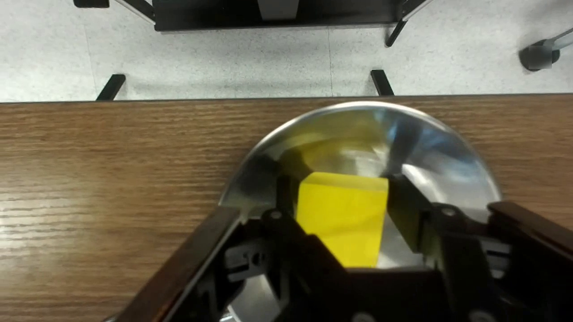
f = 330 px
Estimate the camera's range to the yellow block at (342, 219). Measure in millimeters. ~145 millimeters
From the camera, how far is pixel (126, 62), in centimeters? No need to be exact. ~83 centimeters
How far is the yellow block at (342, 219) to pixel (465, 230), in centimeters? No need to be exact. ~5 centimeters
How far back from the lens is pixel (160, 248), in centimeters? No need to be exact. ~18 centimeters
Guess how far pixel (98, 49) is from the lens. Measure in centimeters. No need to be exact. ~82 centimeters
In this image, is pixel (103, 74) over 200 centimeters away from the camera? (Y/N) N
